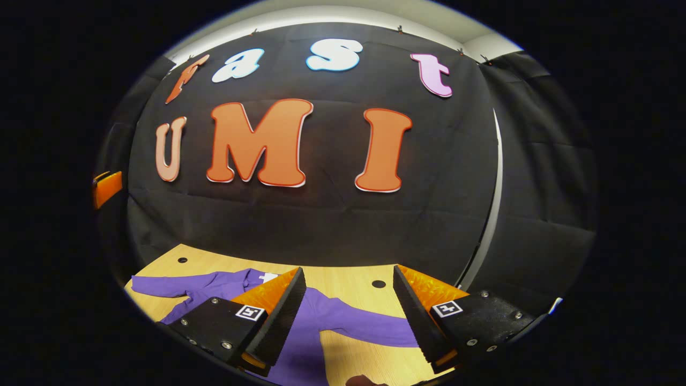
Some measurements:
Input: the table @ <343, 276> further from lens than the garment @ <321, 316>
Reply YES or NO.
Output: YES
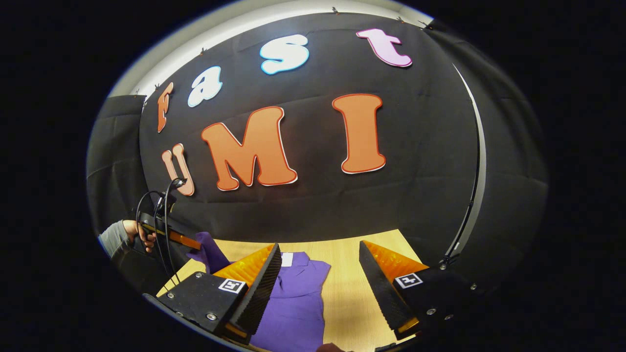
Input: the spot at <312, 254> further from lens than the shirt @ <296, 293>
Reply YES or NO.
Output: YES
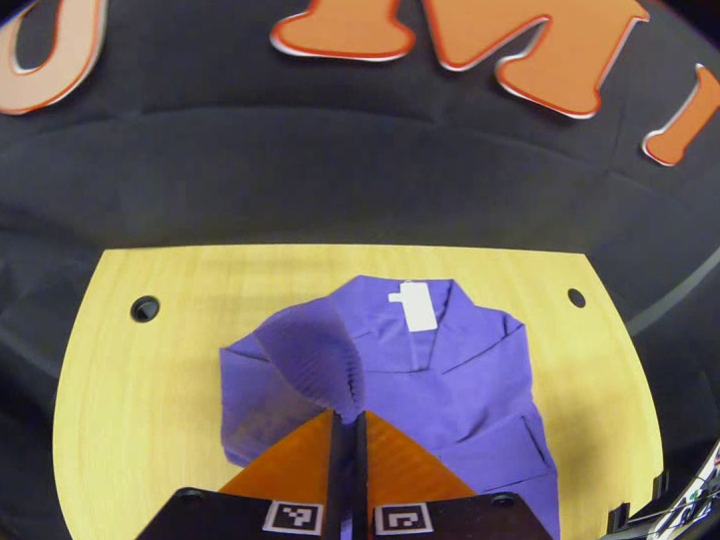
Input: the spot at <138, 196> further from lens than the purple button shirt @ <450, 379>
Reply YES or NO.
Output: NO
